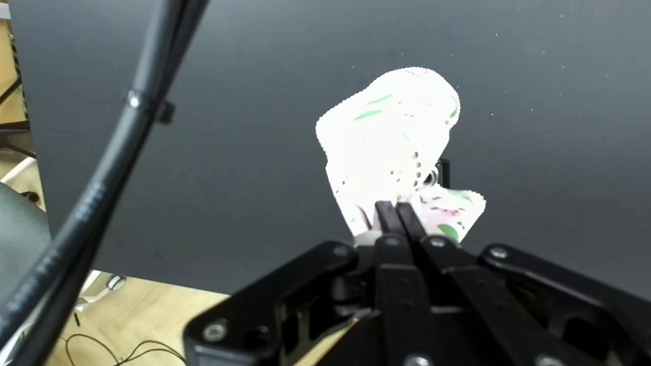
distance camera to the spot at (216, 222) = 24 inches.
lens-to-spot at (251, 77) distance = 21 inches.
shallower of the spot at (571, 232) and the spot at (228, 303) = The spot at (228, 303).
